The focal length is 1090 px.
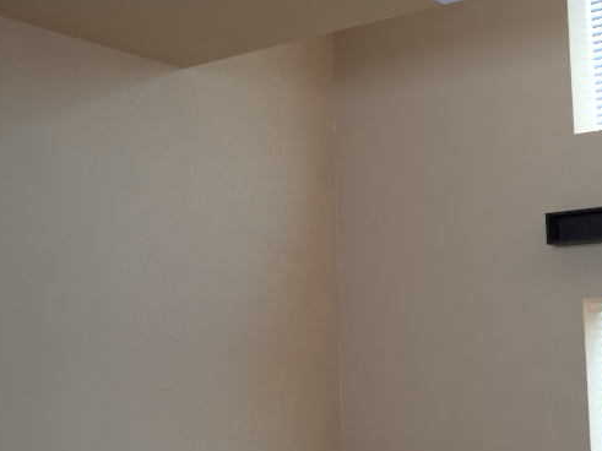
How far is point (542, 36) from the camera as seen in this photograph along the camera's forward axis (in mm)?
7623

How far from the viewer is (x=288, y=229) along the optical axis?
323 inches

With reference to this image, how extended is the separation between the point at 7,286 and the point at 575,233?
144 inches

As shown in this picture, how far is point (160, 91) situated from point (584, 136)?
114 inches

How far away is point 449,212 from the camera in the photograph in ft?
26.2

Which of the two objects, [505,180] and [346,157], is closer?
[505,180]

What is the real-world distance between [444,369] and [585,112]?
2.12 m

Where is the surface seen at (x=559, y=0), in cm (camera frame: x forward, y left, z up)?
(756, -183, 159)

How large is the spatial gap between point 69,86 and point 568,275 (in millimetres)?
3485

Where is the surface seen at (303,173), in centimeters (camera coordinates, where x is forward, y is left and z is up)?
(840, -2, 40)

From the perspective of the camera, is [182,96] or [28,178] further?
[182,96]

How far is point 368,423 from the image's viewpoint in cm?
829

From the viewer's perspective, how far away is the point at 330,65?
8.80 meters

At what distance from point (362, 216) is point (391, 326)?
0.91 m

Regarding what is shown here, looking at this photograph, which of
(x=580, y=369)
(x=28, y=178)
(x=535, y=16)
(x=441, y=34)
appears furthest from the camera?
(x=441, y=34)

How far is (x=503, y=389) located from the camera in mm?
7570

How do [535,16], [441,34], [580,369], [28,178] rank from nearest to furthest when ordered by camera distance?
[28,178] < [580,369] < [535,16] < [441,34]

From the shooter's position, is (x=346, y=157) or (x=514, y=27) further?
(x=346, y=157)

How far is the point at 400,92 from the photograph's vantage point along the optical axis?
8.38 metres

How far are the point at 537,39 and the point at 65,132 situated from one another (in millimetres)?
3329

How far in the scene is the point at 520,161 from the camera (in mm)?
7648

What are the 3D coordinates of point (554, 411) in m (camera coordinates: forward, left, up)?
(7.30, -1.73, -1.27)

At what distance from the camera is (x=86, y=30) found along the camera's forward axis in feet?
21.8
